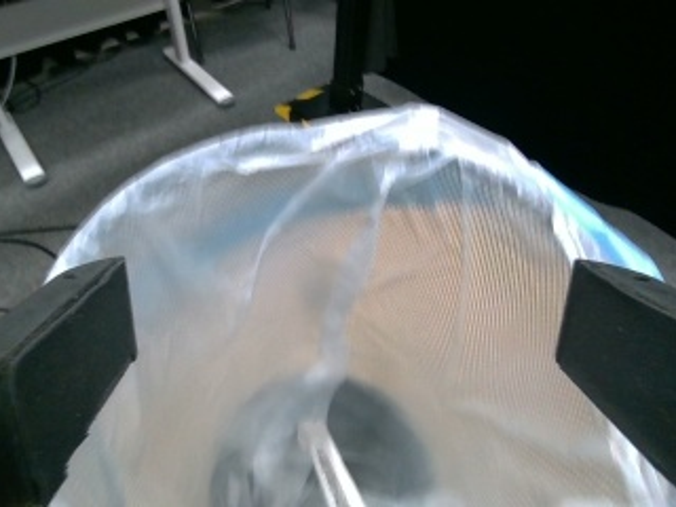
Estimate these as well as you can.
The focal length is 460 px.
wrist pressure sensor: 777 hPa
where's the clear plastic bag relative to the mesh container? The clear bag is inside the mesh container, folded over its rim.
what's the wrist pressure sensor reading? The wrist pressure sensor reads 777 hPa.
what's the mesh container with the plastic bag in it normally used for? Holding trash
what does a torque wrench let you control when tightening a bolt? The torque applied
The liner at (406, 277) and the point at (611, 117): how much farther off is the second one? 0.99 m
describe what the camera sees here A gripper with two dark jaws is over a mesh bin lined with a clear plastic bag, with grey carpet and white furniture legs behind it.
